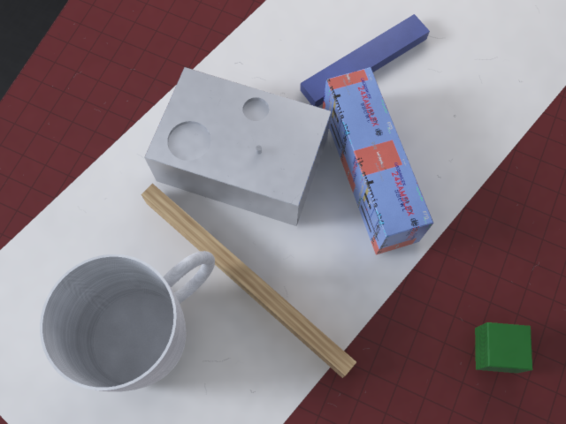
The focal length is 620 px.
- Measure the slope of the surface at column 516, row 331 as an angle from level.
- 0°
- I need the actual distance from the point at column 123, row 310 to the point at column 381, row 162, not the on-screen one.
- 25.0 cm
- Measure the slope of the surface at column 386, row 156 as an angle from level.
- 0°
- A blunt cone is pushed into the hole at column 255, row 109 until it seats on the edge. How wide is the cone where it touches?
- 2.3 cm
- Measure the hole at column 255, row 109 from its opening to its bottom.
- 0.5 cm
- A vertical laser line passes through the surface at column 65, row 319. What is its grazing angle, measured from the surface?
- 3°
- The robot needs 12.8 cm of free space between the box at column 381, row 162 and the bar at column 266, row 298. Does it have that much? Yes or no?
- no
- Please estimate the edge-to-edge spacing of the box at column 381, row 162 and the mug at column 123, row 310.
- 13.5 cm
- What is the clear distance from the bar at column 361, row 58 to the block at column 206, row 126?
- 2.6 cm
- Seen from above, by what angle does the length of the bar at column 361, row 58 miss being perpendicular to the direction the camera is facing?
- 34°
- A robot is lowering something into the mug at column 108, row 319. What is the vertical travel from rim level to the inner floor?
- 9.7 cm
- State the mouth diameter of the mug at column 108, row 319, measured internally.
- 9.0 cm
